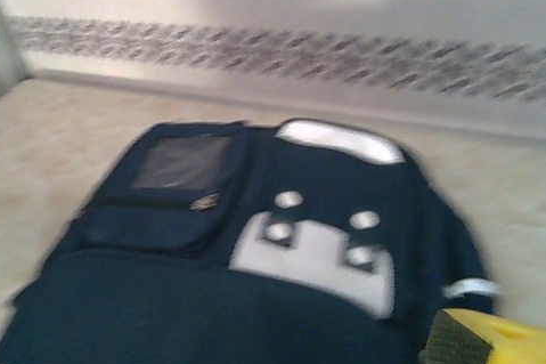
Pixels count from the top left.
distance from fingertips to the backpack located at (219, 320) = 0.20m
